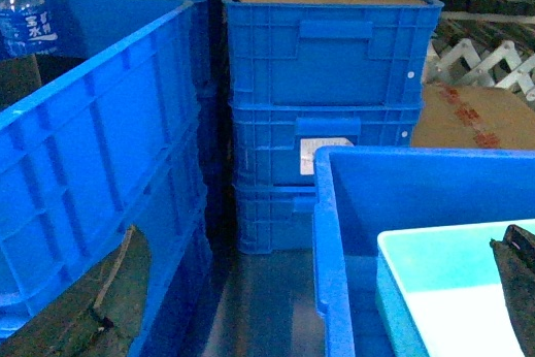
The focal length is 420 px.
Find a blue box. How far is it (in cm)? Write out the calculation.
Pixel: (296, 55)
Edges: (229, 35), (428, 43)
Size in pixels = √((428 − 229)² + (43 − 35)²) = 199 px
Real size ≈ 29.4 cm
Depth = focal length × real size ÷ size in pixels = 420 × 29.4 ÷ 199 = 62.1 cm
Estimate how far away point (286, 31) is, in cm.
59.4
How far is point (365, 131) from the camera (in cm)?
68.4
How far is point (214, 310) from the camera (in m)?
0.689
